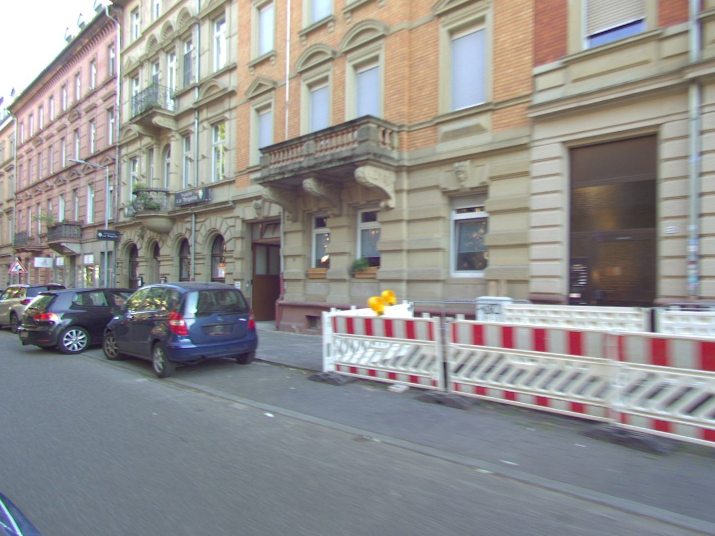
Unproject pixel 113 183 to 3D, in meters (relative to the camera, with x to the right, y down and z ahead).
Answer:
(-12.33, -4.17, 25.49)

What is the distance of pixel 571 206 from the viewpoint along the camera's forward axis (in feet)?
29.5

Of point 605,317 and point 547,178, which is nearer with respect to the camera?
point 605,317

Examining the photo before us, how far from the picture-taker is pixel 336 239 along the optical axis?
1312 centimetres

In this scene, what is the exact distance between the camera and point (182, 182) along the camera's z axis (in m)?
20.4

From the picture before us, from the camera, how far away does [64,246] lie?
28.3 meters

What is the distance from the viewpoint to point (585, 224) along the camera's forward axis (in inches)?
391

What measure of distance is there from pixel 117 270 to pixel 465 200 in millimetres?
19883

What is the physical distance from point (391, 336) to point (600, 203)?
16.0 feet

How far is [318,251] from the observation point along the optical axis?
1452cm

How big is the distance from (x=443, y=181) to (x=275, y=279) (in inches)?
348

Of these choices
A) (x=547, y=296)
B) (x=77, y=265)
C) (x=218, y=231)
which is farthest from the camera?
(x=77, y=265)

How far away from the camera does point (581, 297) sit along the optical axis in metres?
8.81

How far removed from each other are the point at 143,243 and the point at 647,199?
2059 centimetres

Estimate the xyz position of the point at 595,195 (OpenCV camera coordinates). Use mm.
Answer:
(4476, -1325, 8831)

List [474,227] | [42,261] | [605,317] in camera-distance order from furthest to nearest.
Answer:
[42,261]
[474,227]
[605,317]

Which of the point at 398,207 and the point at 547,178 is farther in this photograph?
the point at 398,207

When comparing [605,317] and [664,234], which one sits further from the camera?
[664,234]

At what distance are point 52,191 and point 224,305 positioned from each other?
29.7 m

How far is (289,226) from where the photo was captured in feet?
47.6

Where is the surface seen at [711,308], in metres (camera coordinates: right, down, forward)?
(5.20, 0.57, 6.75)

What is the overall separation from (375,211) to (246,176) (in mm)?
5958

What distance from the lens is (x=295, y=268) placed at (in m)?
14.4
